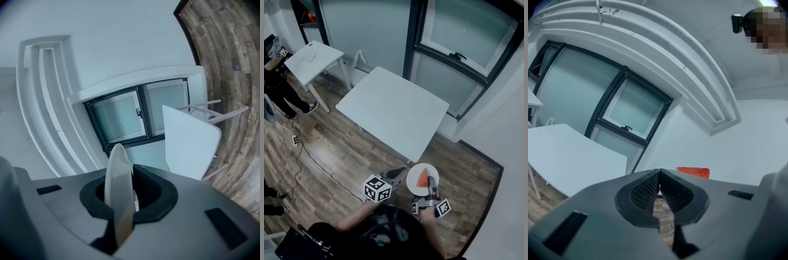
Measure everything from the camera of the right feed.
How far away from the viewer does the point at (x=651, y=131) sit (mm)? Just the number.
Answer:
1228
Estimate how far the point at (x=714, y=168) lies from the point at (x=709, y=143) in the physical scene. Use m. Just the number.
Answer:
0.475
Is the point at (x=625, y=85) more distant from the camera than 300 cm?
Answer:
nope
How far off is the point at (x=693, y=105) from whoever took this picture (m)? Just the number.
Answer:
1.129
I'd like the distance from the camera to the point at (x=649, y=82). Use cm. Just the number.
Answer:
107.6
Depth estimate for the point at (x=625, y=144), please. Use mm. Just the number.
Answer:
1165
